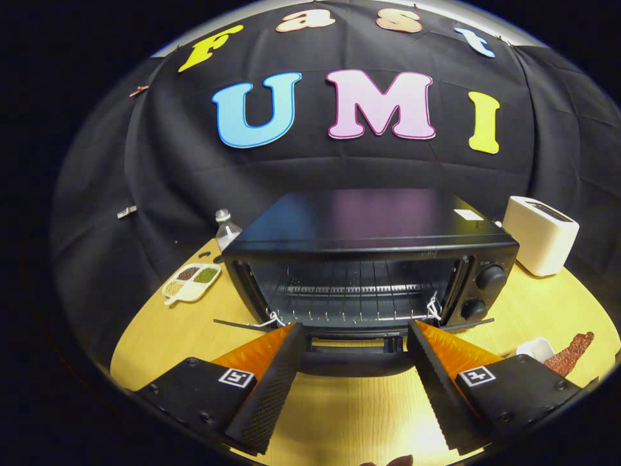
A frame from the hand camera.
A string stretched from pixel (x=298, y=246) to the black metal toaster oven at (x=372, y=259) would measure 0.070 m.
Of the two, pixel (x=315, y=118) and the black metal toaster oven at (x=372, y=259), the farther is pixel (x=315, y=118).
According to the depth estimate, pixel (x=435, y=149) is 0.559 m from the camera.
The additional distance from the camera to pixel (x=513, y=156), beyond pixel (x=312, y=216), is 0.221 m.
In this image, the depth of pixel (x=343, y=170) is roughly 0.652 m.
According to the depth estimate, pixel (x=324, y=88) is 0.527 m from the camera.
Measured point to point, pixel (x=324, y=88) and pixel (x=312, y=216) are 0.568 m apart.
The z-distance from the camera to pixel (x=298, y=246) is 0.200 m.
